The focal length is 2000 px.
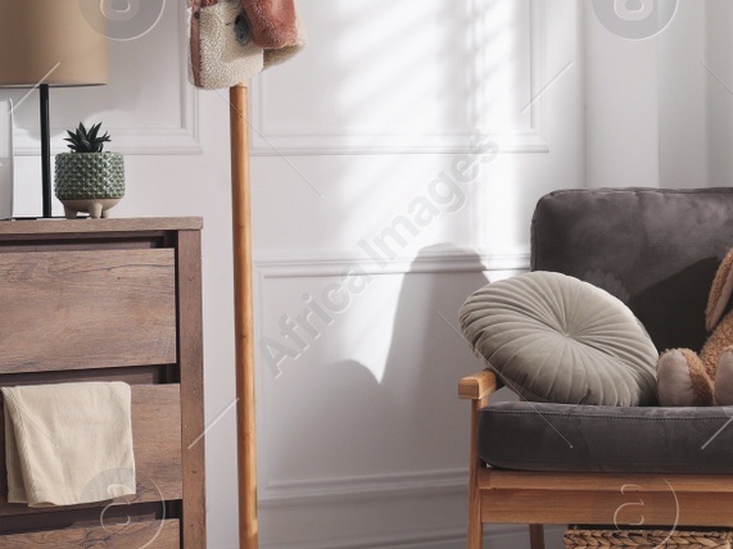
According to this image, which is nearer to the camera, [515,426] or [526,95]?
[515,426]

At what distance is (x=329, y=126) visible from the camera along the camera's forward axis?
4619 millimetres

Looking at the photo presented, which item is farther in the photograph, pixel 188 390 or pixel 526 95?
pixel 526 95

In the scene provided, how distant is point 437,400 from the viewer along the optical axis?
482cm

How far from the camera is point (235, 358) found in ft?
14.2

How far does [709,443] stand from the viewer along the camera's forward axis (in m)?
3.87

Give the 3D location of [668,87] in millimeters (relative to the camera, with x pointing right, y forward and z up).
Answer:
(750, 4968, 464)

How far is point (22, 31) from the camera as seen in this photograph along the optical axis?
3.87 meters

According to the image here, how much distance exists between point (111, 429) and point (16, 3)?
848 millimetres

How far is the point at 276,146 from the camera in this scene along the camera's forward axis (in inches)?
179

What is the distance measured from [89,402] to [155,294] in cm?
26

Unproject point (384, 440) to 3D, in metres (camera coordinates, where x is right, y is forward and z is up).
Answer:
(0.04, 4.73, -0.39)

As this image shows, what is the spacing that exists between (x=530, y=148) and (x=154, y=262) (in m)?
1.42

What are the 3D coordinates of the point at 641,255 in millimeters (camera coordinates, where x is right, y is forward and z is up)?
(620, 4512, 42)

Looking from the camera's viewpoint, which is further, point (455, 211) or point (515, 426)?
point (455, 211)

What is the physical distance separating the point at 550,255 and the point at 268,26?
2.98 feet

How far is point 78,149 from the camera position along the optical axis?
3.98m

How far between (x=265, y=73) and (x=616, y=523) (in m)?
1.30

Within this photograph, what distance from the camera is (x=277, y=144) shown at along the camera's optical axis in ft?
14.9

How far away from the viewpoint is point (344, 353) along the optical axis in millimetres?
4659

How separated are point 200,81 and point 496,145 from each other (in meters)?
1.07
